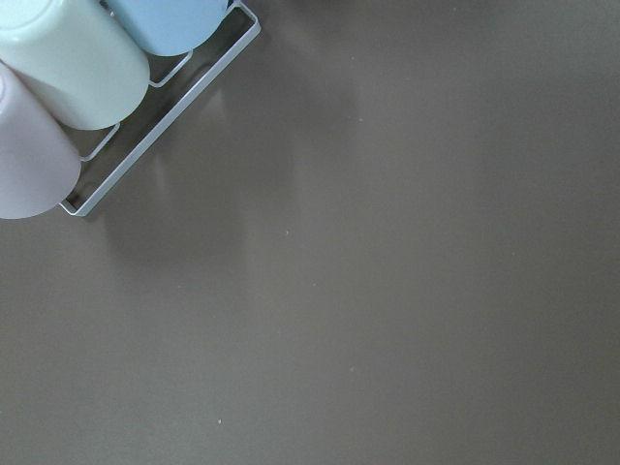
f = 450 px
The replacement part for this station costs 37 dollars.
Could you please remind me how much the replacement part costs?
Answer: 37 dollars
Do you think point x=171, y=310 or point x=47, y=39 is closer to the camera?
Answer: Point x=47, y=39.
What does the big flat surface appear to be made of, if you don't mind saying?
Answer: It can't be told for certain, but it looks like a smooth, hard, slightly shiny material.
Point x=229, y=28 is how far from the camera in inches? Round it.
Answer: 15 inches.
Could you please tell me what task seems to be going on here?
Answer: It isn't clear, but it may involve handling the items in the top left corner.
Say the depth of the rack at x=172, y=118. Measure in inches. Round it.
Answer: 15 inches.
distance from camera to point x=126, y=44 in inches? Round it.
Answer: 11 inches.
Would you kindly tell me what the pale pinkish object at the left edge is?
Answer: It looks like a cup or mug turned upside down.
